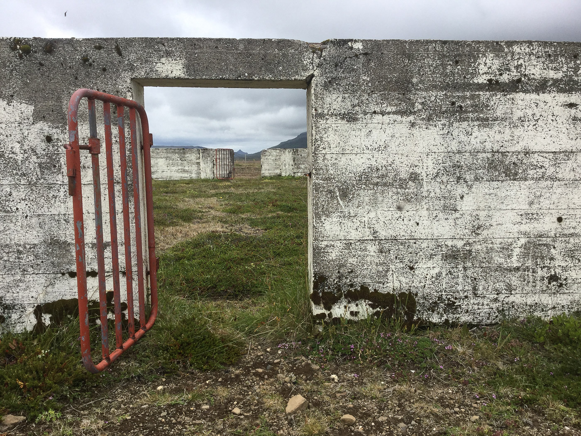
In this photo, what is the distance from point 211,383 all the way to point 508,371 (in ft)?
7.63

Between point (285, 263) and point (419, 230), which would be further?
point (285, 263)

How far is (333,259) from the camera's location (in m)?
3.43

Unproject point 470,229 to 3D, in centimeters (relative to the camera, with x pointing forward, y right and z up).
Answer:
(345, 164, -10)

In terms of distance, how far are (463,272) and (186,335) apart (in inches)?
100

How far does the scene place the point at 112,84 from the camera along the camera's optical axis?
3.24 meters

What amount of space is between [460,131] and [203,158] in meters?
18.4

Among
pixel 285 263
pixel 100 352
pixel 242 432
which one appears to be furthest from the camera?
pixel 285 263

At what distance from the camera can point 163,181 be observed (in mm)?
19812

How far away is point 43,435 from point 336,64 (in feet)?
11.3

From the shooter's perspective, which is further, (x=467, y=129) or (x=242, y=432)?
(x=467, y=129)

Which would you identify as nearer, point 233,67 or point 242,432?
point 242,432

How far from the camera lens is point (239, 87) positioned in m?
3.64

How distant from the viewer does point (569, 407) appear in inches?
102

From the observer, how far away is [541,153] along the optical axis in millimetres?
3412

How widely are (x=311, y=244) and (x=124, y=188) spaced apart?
1.67 m

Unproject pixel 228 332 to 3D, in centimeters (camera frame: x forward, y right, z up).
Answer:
(345, -56, -104)

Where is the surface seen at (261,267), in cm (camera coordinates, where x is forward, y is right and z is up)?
(557, -42, -72)

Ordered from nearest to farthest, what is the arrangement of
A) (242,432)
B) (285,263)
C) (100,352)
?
(242,432) < (100,352) < (285,263)

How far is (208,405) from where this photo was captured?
8.84 ft

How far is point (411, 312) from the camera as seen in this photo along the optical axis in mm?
3498

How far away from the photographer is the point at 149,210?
3.37 m

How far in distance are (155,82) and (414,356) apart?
328 centimetres
